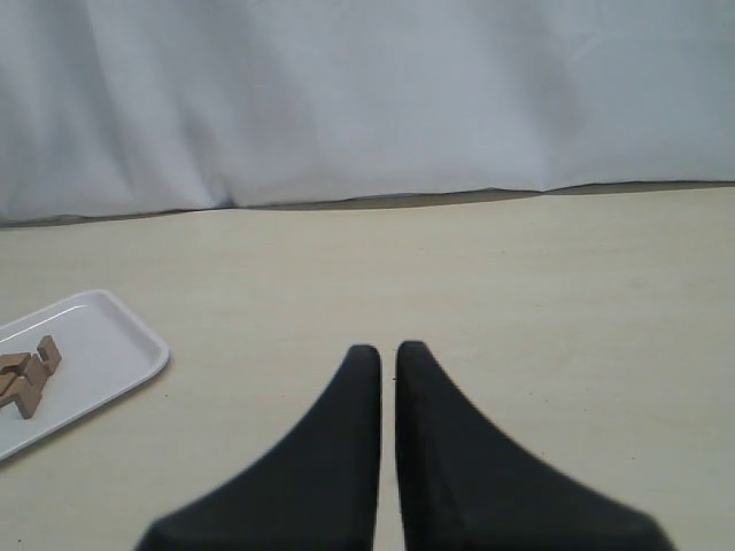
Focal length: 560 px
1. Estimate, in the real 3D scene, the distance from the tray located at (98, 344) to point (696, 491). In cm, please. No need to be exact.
That's roughly 48 cm.
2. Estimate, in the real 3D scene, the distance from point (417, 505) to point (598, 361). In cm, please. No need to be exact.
That's roughly 39 cm.
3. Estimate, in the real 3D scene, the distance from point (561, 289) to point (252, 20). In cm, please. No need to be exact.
That's roughly 44 cm.
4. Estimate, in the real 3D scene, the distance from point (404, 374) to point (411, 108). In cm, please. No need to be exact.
That's roughly 60 cm.
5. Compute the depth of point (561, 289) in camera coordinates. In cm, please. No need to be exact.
It's 52 cm away.
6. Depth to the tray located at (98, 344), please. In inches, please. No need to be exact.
20 in from the camera.
